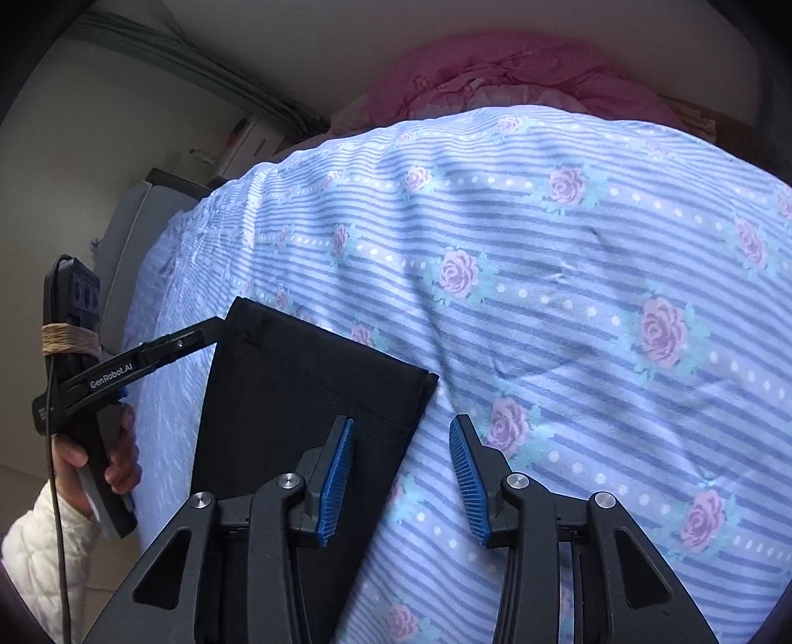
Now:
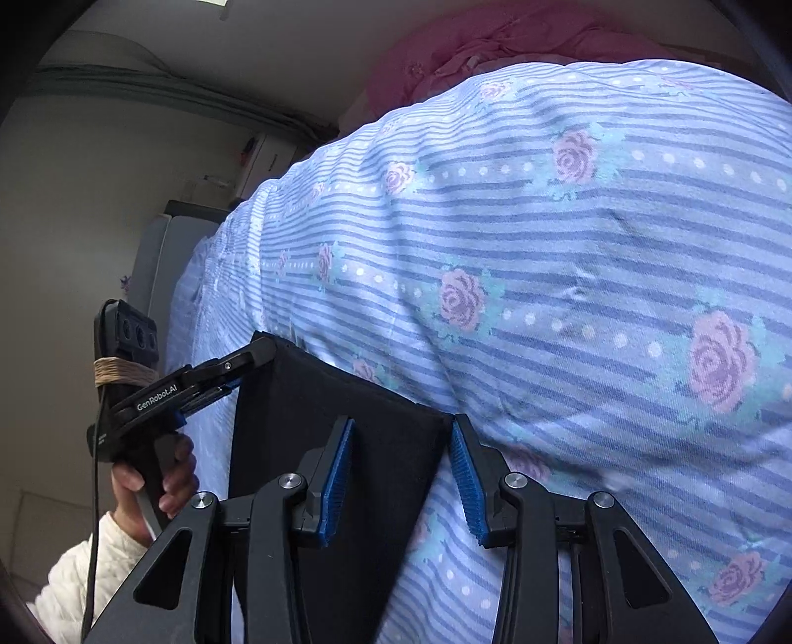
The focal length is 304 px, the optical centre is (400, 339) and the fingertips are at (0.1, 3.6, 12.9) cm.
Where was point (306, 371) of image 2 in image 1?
[300, 339]
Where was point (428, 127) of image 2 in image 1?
[446, 141]
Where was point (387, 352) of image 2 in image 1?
[386, 316]
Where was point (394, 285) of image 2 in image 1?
[402, 263]
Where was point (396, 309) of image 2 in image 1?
[401, 282]
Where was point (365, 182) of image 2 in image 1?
[381, 179]
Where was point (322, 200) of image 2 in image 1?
[338, 188]
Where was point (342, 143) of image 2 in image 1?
[356, 141]
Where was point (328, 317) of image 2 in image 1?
[335, 287]
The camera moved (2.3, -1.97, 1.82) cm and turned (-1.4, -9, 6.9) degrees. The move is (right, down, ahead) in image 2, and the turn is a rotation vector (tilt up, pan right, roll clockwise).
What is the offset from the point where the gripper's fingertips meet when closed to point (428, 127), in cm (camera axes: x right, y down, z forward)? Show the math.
Same point in image 1: (446, 141)
Lens distortion: significant, but it mostly cancels in the depth
Corrected for the turn = (446, 141) rotated by (1.4, 9, -6.9) degrees = (471, 117)
Disparity in x = 471 − 428 = 43 px
Pixels from centre = 471 − 400 = 71 px
Depth = (focal length × move right − pixels from centre × move ahead) ÷ disparity = (304 × 2.3 − 71 × 1.82) ÷ 43 = (699.2 − 129.22) ÷ 43 = 569.98 ÷ 43 = 13.3 cm
Right of the camera ≈ 1.5 cm
Down from the camera ≈ -11.3 cm
Offset = (right, down, depth) − fingertips = (1.5, -11.3, 13.3) − (0.1, 3.6, 12.9) = (1.4, -14.9, 0.4) cm
Between the fingers? no
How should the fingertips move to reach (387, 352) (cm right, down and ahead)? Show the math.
Same point in image 1: (386, 316)
Lens distortion: small
Corrected for the turn = (386, 316) rotated by (1.4, 9, -6.9) degrees = (431, 307)
Disparity in y = 307 − 352 = -45 px
Pixels from centre = 307 − 339 = -32 px
Depth = (focal length × move down − pixels from centre × move ahead) ÷ disparity = (304 × (-1.97) − (-32) × 1.82) ÷ (-45) = (-598.88 − (-58.24)) ÷ (-45) = -540.64 ÷ (-45) = 12.0 cm
Right of the camera = (x − centre x) × depth ÷ focal length = (387 − 400) × 12.0 ÷ 304 = -0.5 cm
Down from the camera = (y − centre y) × depth ÷ focal length = (352 − 339) × 12.0 ÷ 304 = 0.5 cm
Offset = (right, down, depth) − fingertips = (-0.5, 0.5, 12.0) − (0.1, 3.6, 12.9) = (-0.6, -3.1, -0.9) cm
Between the fingers? no
